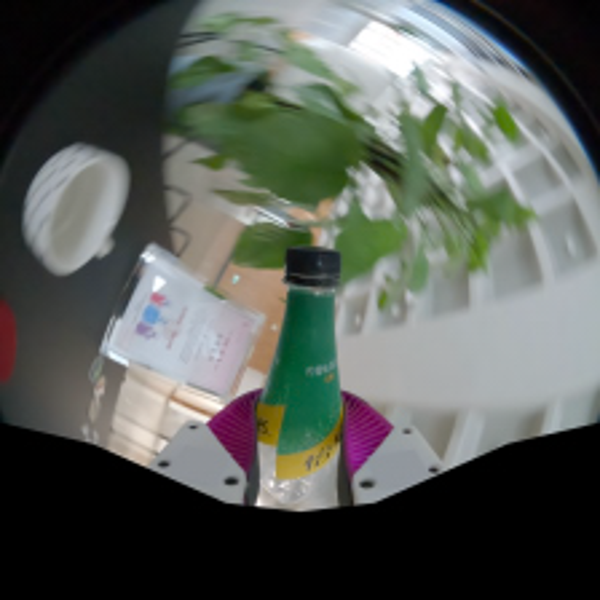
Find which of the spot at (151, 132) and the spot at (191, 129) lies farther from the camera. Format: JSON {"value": "spot at (191, 129)"}
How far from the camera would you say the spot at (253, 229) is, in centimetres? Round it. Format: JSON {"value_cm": 60}
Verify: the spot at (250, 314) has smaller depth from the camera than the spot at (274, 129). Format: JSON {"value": false}
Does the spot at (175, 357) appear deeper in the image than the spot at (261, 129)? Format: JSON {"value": true}
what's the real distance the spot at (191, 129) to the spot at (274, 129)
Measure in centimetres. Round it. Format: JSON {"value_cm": 20}
